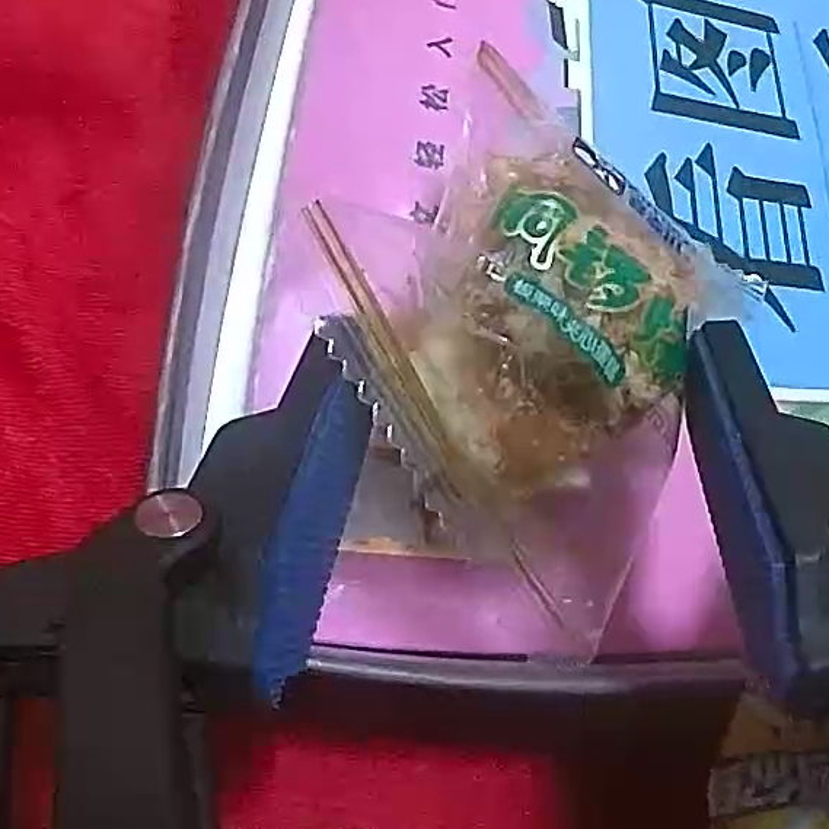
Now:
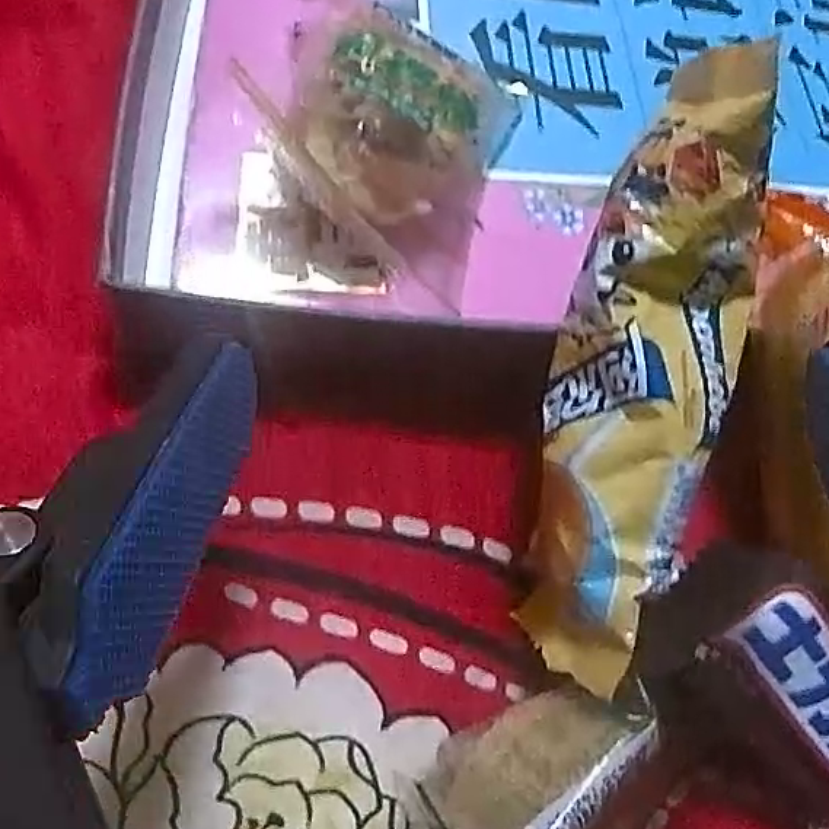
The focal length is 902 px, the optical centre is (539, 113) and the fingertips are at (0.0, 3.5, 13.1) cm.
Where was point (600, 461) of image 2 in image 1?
out of view
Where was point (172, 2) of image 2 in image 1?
[255, 89]
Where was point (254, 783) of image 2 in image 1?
out of view
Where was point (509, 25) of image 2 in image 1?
[693, 163]
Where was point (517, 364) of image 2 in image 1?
[684, 723]
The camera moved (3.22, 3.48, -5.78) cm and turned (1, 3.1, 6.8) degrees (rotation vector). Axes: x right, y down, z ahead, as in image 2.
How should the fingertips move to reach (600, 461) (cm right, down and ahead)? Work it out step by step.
In image 1: out of view, so can't triangulate
Estimated depth ~ 14.2 cm
Right of the camera ~ 1.0 cm
Down from the camera ~ 5.8 cm
From the fingertips = (right, down, depth) - fingertips = (1.0, 5.8, 14.2) - (0.0, 3.5, 13.1) = (1.0, 2.3, 1.1) cm
Between the fingers? no
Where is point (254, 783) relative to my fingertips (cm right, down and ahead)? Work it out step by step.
In image 1: out of view, so can't triangulate
Estimated depth ~ 11.6 cm
Right of the camera ~ -4.8 cm
Down from the camera ~ 11.4 cm
From the fingertips = (right, down, depth) - fingertips = (-4.8, 11.4, 11.6) - (0.0, 3.5, 13.1) = (-4.8, 7.9, -1.5) cm
Between the fingers? no
